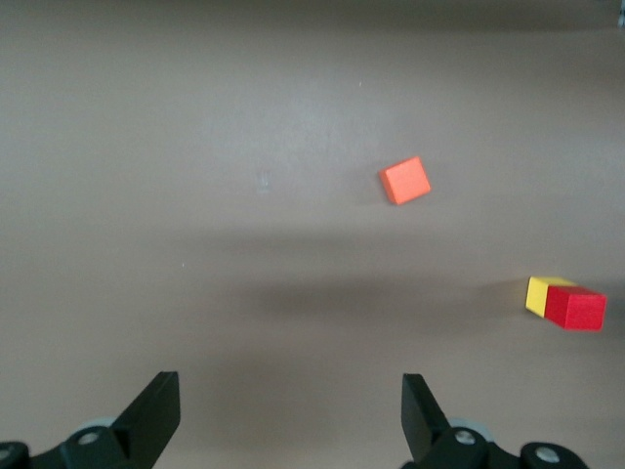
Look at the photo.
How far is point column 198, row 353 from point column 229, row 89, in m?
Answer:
about 0.400 m
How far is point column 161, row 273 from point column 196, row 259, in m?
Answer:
about 0.058 m
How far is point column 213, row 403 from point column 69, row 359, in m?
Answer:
about 0.235 m
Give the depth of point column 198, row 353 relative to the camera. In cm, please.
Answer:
about 59.2 cm
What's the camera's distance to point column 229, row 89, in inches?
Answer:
about 21.0 in
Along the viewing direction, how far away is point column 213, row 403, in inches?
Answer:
about 23.8 in
